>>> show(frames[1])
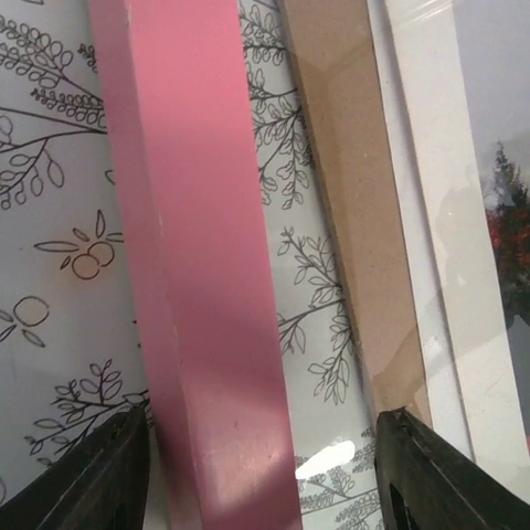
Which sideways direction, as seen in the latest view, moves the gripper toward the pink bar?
left
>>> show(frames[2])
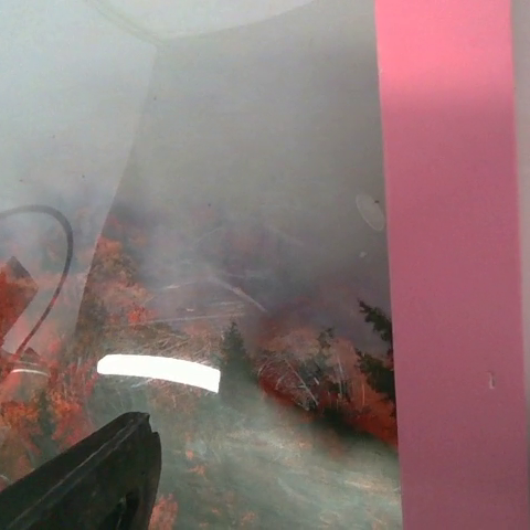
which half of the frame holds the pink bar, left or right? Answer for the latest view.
right
